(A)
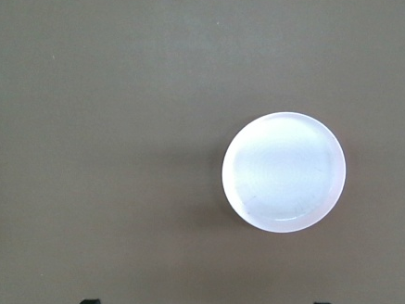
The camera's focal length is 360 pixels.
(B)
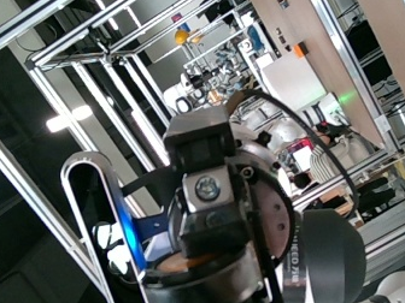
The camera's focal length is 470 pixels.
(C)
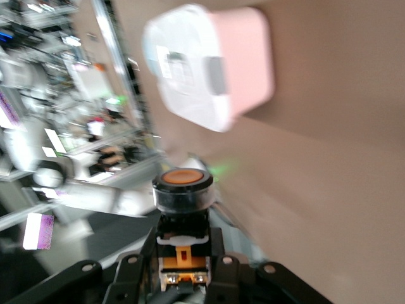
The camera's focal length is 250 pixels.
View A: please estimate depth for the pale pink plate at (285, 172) 0.543 m.
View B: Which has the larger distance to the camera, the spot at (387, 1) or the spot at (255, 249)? The spot at (387, 1).
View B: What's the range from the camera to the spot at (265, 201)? 0.342 m.
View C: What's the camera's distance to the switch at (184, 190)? 0.130 m.
